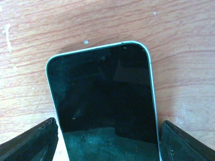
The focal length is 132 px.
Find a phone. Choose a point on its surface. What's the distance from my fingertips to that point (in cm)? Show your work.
Where the fingertips would meet: at (109, 124), depth ≈ 9.6 cm
Phone: at (104, 97), depth ≈ 8.9 cm
Ahead = object depth - fingertip depth = 8.9 - 9.6 = -0.7 cm
Right of the fingertips ≈ -0.4 cm
Down from the fingertips ≈ -2.1 cm
Straight-line distance = sqrt(ahead^2 + right^2 + down^2) = sqrt((-0.7)^2 + (-0.4)^2 + (-2.1)^2) = 2.2 cm
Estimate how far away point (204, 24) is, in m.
0.079
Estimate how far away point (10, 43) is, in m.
0.103
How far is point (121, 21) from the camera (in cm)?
8.6
